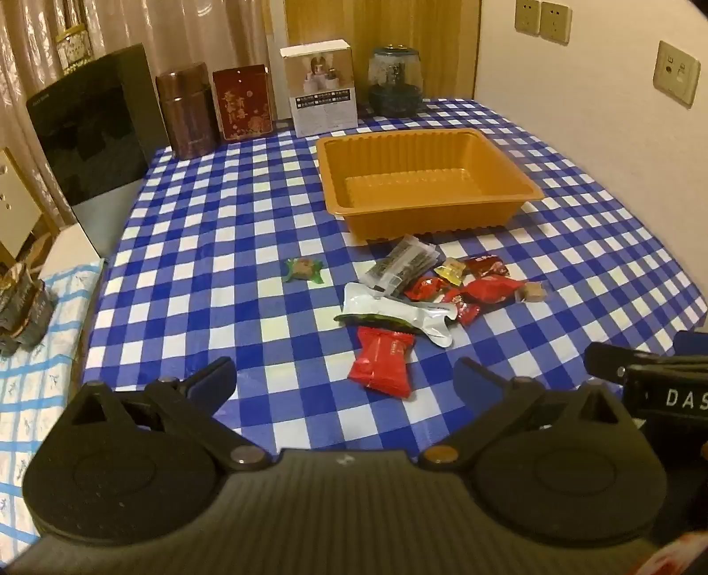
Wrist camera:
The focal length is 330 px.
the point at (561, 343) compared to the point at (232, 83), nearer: The point at (561, 343).
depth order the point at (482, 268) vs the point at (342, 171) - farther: The point at (342, 171).
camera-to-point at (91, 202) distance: 751 mm.
